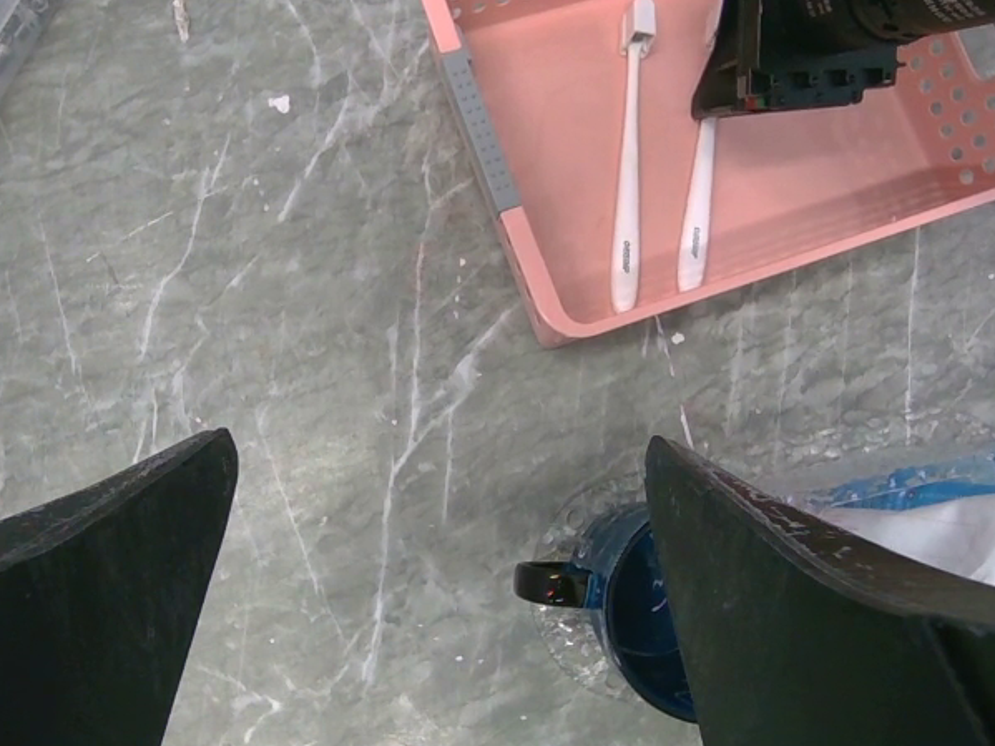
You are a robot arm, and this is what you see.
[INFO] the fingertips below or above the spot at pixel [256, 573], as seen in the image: above
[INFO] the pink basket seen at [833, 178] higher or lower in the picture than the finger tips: higher
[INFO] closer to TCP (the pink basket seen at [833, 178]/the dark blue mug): the dark blue mug
